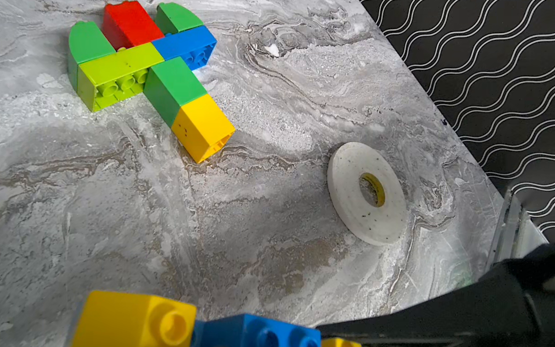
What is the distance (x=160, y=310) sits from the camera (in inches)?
3.54

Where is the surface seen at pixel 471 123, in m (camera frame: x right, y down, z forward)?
(0.364, -0.085, 0.620)

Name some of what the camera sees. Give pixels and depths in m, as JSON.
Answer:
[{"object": "white tape roll", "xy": [367, 192], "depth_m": 0.382}]

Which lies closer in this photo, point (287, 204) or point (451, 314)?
point (451, 314)

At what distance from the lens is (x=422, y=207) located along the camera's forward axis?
436 millimetres

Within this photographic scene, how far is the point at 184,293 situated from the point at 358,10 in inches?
21.72

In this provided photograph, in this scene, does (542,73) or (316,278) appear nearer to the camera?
(316,278)

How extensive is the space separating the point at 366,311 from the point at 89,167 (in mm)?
276

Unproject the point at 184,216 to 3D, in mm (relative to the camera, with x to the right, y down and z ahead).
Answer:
(-76, 33, 242)

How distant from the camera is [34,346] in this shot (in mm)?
159

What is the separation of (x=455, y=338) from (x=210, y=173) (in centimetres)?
20.9

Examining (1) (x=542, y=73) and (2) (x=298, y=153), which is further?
(1) (x=542, y=73)

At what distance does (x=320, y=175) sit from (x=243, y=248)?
13.2 cm

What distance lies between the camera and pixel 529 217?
2.028 feet

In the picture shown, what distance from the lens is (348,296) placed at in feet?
0.985

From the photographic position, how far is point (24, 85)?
21.6cm

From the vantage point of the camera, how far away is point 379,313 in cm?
31.4

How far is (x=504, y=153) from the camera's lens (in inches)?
23.83
